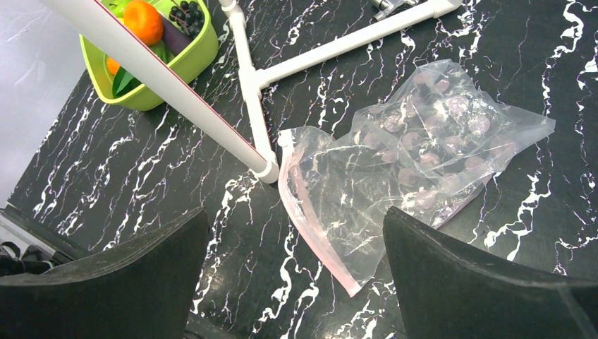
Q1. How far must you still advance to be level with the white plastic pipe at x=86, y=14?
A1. 12.5 centimeters

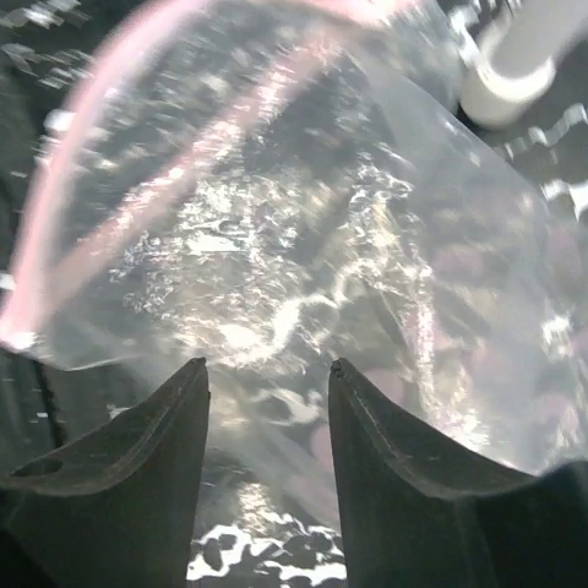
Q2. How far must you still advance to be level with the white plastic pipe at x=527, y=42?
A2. 12.2 centimeters

